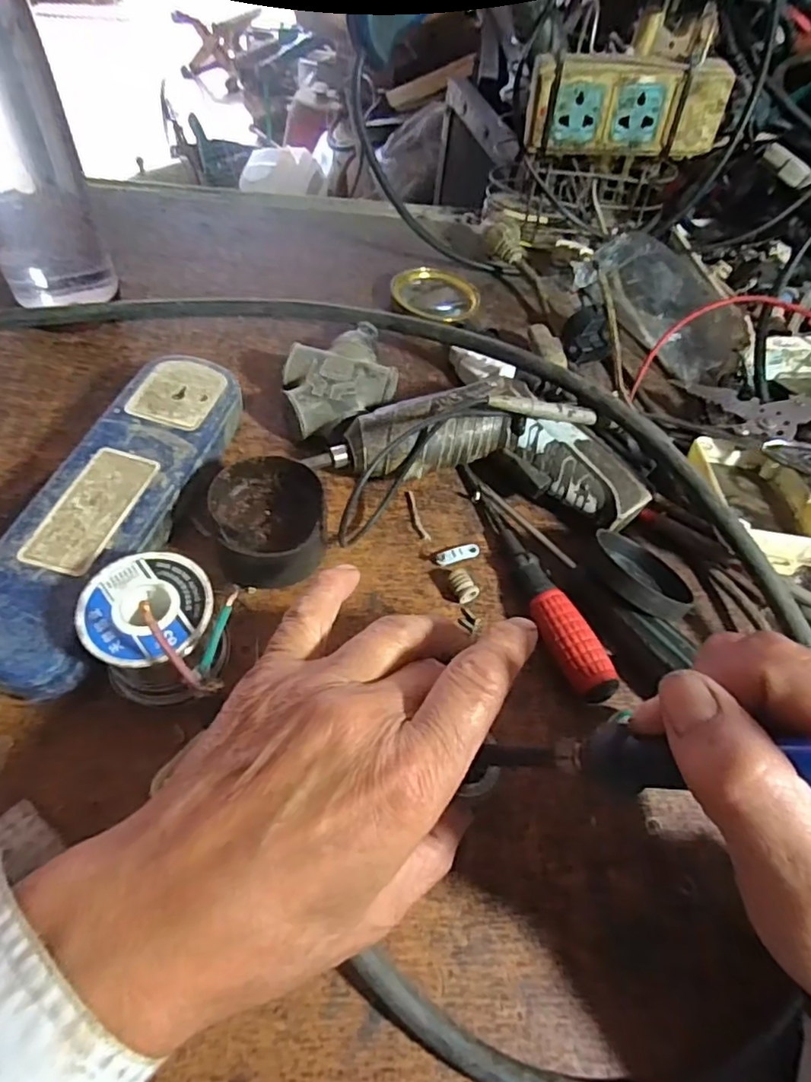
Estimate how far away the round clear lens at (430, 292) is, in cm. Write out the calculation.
Opposite edges: (390, 282), (479, 307)
True size parallel to the image plane ≈ 7.0 cm
Size in pixels = √((479 − 390)² + (307 − 282)²) = 92 px
Focal length ≈ 590 px
Distance = focal length × true size / size in pixels = 590 × 7.0 / 92 = 44.9 cm
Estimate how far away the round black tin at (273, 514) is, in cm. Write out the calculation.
Opposite edges: (271, 455), (270, 590)
True size parallel to the image plane ≈ 7.0 cm
Size in pixels = √((271 − 270)² + (590 − 455)²) = 135 px
Distance = focal length × true size / size in pixels = 590 × 7.0 / 135 = 30.6 cm
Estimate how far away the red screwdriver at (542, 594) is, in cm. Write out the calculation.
Opposite edges: (460, 468), (612, 697)
True size parallel to the image plane ≈ 14.7 cm
Size in pixels = √((612 − 460)² + (697 − 468)²) = 275 px
Distance = focal length × true size / size in pixels = 590 × 14.7 / 275 = 31.5 cm
